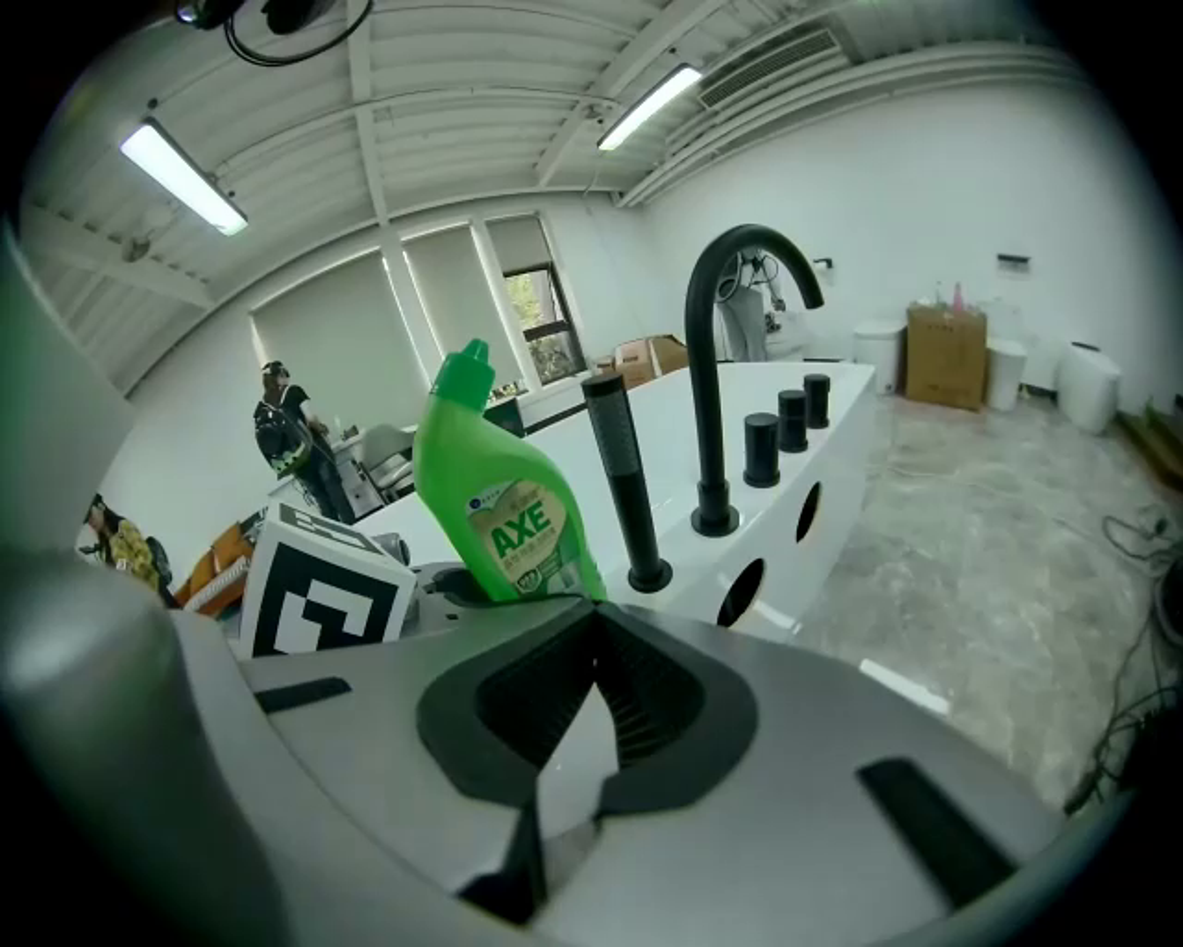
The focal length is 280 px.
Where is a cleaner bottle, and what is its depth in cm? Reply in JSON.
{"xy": [490, 487], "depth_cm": 14.3}
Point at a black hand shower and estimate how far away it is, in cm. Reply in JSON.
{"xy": [621, 487], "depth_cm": 19.5}
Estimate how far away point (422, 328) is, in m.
2.366
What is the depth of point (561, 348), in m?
3.358
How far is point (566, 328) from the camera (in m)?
3.301
